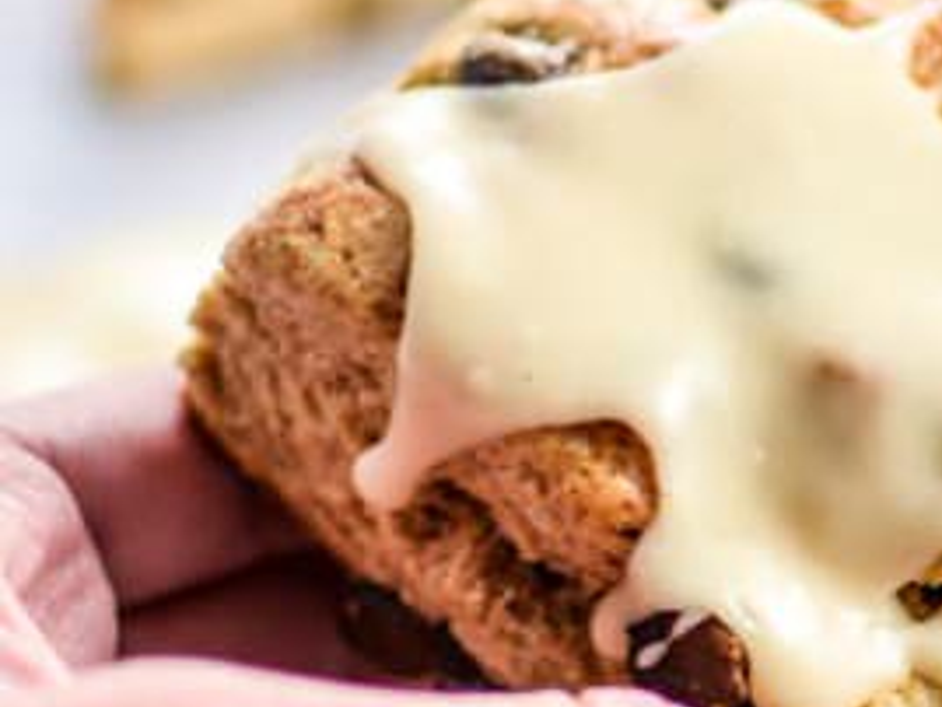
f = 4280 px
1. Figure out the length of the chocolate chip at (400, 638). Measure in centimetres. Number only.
1.2
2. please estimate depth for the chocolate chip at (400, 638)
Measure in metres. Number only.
0.323
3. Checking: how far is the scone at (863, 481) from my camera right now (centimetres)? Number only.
29.3
